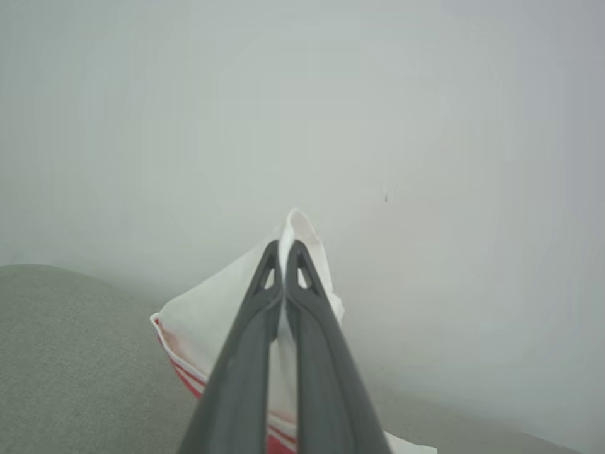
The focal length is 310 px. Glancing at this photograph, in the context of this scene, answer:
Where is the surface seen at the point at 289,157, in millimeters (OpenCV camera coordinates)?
(-21, -108, 480)

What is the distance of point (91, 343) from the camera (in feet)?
0.983

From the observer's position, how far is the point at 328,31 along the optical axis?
0.420m

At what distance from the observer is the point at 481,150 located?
472 millimetres

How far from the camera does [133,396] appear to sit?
0.884ft

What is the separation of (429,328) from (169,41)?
0.638 m

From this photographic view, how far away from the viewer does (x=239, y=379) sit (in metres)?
0.061

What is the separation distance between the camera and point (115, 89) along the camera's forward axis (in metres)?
0.450

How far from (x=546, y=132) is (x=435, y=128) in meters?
0.160

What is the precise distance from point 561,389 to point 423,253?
0.420 meters

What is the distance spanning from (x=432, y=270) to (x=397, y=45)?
13.87 inches

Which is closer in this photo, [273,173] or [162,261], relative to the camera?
[273,173]

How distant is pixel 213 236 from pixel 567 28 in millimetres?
599

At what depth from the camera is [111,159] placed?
19.23 inches

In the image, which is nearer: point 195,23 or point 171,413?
point 171,413

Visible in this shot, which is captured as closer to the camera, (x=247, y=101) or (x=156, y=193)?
(x=247, y=101)

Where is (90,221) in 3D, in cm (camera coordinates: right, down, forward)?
(-38.4, -0.9, 52.9)

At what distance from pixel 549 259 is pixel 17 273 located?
773 mm

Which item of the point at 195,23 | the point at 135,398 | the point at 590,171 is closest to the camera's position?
the point at 135,398

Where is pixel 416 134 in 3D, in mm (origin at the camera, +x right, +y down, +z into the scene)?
(168, -137, 466)

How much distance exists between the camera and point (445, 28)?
41.8 cm

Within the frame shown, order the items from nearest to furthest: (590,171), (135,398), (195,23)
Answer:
(135,398)
(195,23)
(590,171)

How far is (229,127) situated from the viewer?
46.6 cm
